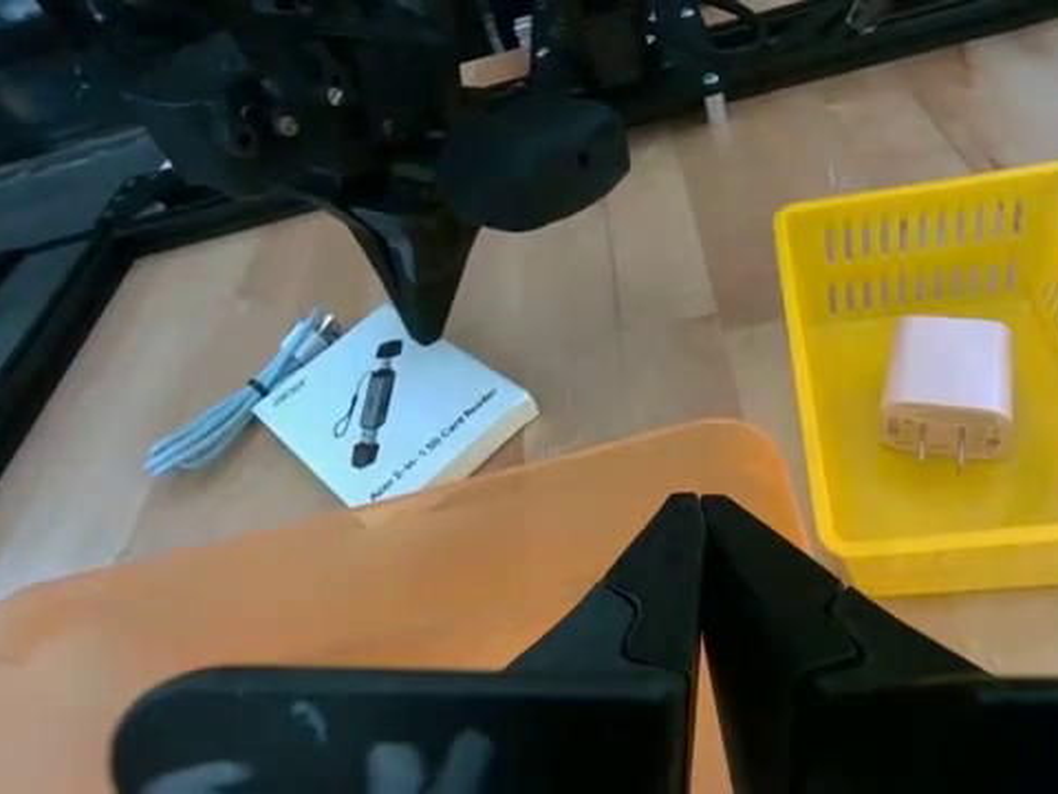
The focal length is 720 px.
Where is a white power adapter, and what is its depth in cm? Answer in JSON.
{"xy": [944, 395], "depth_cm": 23.8}
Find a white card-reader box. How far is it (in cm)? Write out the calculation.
Pixel: (393, 413)
Opposite edges: (323, 482), (457, 347)
Size in the image = √((457 − 323)² + (482 − 347)²) = 190 px
True size ≈ 8.2 cm
Depth = focal length × true size ÷ size in the image = 720 × 8.2 ÷ 190 = 31.1 cm
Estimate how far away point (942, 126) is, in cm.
38.8
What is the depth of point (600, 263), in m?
0.376
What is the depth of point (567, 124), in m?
0.233
